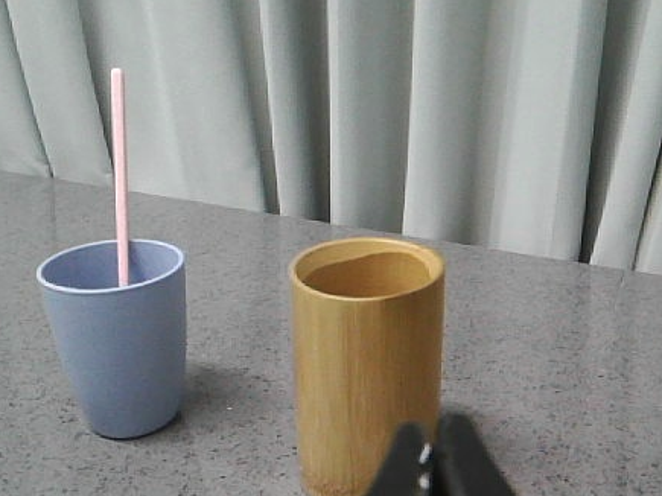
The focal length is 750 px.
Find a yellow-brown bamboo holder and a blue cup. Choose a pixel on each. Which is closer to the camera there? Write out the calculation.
Yellow-brown bamboo holder: pixel (353, 391), depth ~ 36.7 cm
Blue cup: pixel (120, 335), depth ~ 41.5 cm
Depths: 36.7 < 41.5
Closer: yellow-brown bamboo holder
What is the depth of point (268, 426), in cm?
47.1
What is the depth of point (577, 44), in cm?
66.0
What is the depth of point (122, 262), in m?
0.46
